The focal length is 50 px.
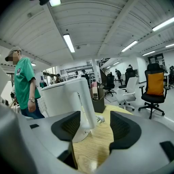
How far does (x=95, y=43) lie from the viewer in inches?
85.81

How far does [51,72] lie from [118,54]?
654.5 centimetres

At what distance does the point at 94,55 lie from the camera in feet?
11.714

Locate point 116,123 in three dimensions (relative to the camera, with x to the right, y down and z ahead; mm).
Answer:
(45, 59, 63)

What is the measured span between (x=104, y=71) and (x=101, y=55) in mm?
1642

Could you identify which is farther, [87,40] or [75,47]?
[75,47]

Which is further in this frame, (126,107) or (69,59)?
(69,59)

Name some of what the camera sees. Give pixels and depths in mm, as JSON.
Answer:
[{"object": "handle", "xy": [83, 101], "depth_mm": 130}]

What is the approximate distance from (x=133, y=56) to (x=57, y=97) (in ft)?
17.543

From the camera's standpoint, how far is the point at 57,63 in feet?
11.751

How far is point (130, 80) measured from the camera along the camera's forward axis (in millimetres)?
1116

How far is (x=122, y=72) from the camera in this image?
3.899 meters

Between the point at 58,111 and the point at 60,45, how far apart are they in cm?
288.9

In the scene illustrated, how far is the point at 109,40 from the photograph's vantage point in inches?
76.82

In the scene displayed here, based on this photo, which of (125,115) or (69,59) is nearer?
(125,115)

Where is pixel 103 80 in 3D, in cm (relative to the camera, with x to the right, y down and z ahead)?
(160.0, -66.6, 491.5)

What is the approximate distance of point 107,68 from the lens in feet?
16.135

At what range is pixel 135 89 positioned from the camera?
2.135 meters
